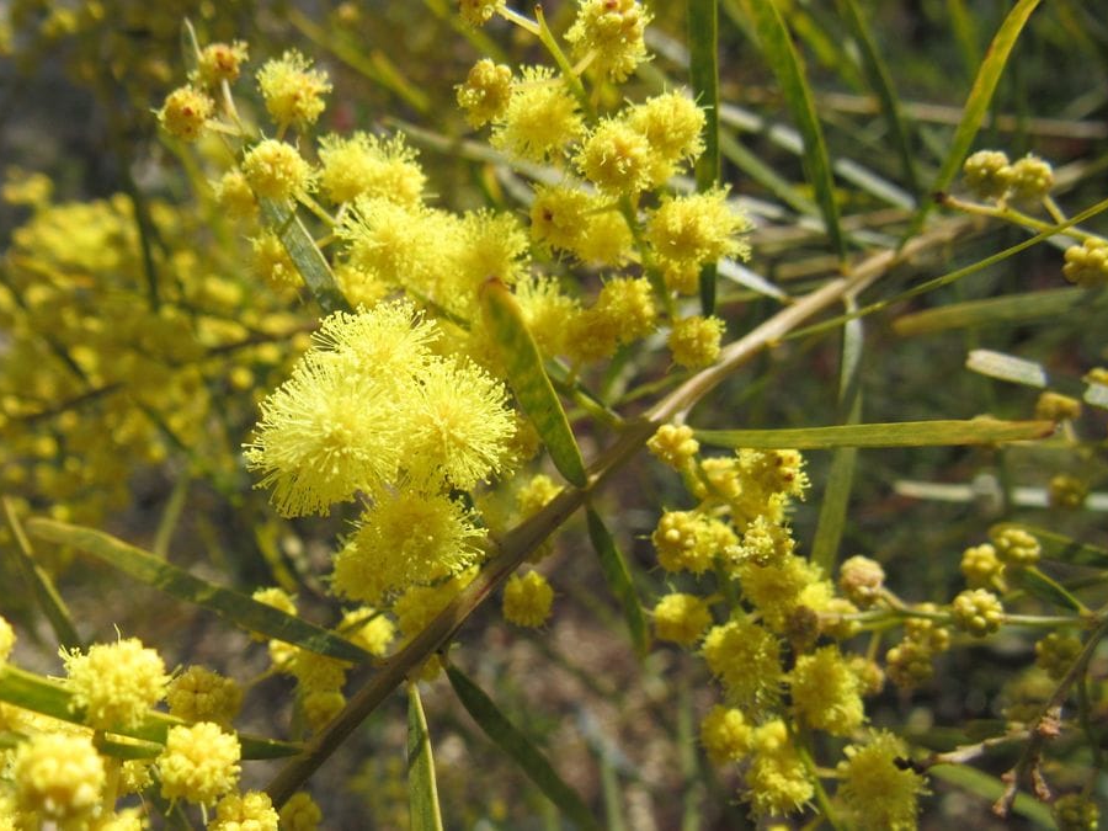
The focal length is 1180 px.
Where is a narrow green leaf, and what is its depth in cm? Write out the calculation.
Position in the image: (882, 433)
Edges: (698, 440), (1050, 431)
Size in pixels = √((1050 - 698)² + (440 - 431)²) = 352 px
Physical size ≈ 2.4 cm
Distance = focal length × physical size / size in pixels = 1180 × 2.4 / 352 = 8.0 cm
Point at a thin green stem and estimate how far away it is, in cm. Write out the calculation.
Position in the image: (571, 500)
Edges: (265, 789), (962, 222)
Size in pixels = √((962 - 265)² + (789 - 222)²) = 898 px
Physical size ≈ 6.8 cm
Distance = focal length × physical size / size in pixels = 1180 × 6.8 / 898 = 8.9 cm
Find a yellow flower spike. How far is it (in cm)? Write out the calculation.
Position in the image: (324, 440)
Edges: (261, 486), (392, 384)
Size in pixels = √((392 - 261)² + (486 - 384)²) = 166 px
Physical size ≈ 1.1 cm
Distance = focal length × physical size / size in pixels = 1180 × 1.1 / 166 = 7.8 cm
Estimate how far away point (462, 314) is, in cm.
9.2
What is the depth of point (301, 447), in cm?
8.2
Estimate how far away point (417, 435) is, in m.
0.081
